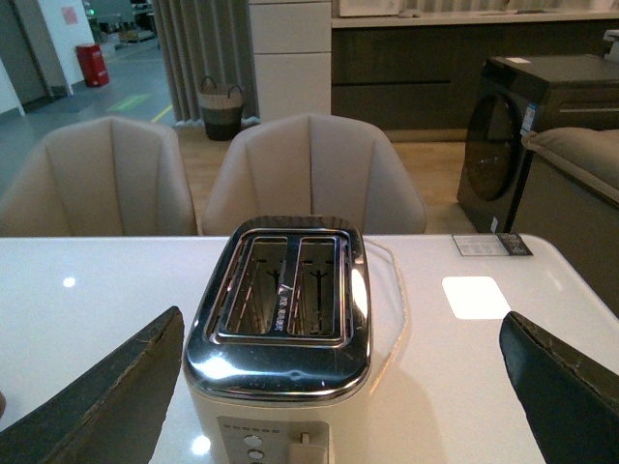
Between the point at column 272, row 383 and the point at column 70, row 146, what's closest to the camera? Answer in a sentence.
In this photo, of the point at column 272, row 383 and the point at column 70, row 146, the one closer to the camera is the point at column 272, row 383.

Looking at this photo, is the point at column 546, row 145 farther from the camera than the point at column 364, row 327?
yes

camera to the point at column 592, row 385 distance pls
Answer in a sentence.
Measured from the camera, the point at column 592, row 385 is 72 millimetres away.

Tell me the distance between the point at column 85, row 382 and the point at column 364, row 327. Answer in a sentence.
The point at column 85, row 382 and the point at column 364, row 327 sit about 267 millimetres from each other.

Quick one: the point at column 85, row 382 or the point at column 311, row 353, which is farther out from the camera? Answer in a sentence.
Out of the point at column 311, row 353 and the point at column 85, row 382, the one further from the camera is the point at column 311, row 353.

